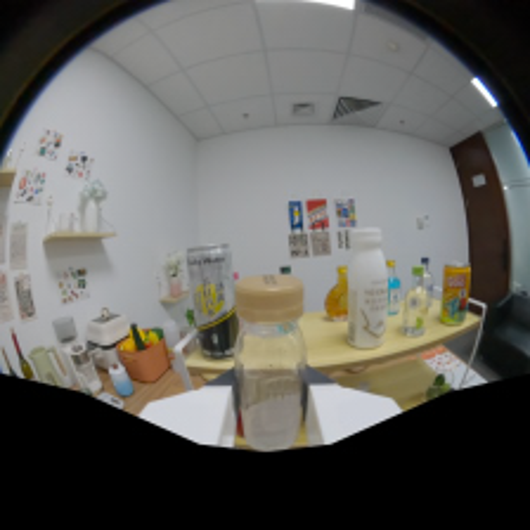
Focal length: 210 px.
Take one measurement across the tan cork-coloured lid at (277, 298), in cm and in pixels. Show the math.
Physical span ≈ 2.9 cm
Endpoints: (235, 298), (301, 298)
Span in the image = 301 - 235 = 66 px
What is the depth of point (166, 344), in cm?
71.7
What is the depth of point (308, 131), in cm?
190.8
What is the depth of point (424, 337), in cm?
20.6
